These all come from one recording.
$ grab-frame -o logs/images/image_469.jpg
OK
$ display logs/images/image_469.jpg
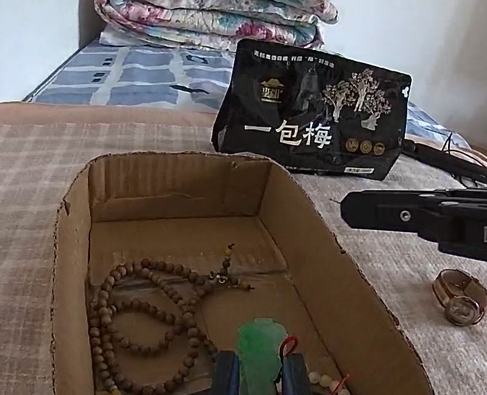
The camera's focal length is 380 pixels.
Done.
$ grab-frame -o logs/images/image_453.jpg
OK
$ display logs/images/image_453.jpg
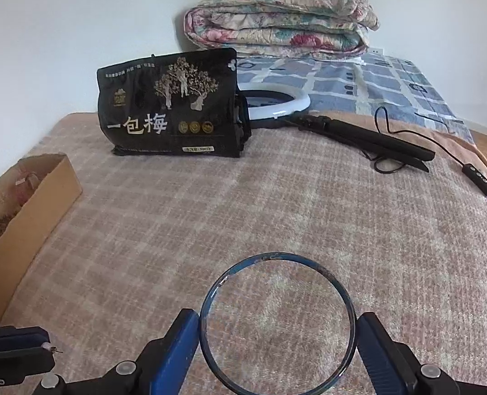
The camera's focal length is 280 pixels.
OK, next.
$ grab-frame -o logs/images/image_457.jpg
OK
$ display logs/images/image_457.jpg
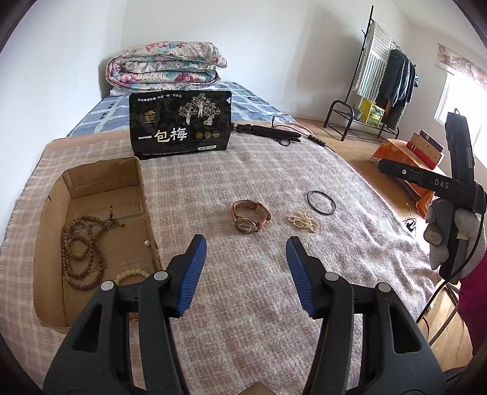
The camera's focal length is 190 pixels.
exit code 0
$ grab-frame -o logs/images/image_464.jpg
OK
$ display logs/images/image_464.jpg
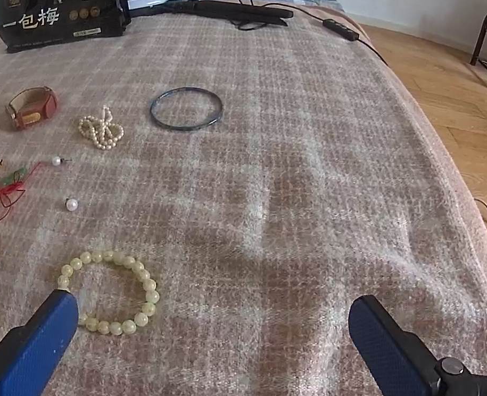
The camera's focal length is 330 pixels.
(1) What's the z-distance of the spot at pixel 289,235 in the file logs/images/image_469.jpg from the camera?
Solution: 30.4 cm
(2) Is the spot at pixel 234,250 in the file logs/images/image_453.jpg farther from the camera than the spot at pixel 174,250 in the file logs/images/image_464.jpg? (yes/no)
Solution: Yes
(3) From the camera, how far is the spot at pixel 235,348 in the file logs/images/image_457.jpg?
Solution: 16.3 cm
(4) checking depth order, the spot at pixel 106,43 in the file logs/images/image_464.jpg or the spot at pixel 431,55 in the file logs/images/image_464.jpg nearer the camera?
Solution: The spot at pixel 106,43 in the file logs/images/image_464.jpg
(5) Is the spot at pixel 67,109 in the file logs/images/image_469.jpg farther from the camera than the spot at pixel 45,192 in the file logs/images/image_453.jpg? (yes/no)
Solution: Yes
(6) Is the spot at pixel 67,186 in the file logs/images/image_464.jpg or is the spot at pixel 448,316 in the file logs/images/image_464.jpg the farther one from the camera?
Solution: The spot at pixel 67,186 in the file logs/images/image_464.jpg
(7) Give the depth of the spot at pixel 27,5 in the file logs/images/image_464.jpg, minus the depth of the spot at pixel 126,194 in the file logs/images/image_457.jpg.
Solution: 8.9 cm
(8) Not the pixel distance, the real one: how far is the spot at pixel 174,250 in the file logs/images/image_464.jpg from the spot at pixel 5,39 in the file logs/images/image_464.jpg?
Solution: 51.9 cm
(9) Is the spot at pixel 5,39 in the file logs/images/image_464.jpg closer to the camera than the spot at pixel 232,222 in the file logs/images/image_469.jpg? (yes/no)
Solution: No
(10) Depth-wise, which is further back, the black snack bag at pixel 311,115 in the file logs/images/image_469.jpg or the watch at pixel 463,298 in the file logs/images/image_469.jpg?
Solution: The black snack bag
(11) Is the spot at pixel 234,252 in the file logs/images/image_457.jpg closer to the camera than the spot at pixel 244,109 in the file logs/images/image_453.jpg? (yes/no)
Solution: Yes
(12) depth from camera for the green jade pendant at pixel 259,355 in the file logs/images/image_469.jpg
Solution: 11.5 cm
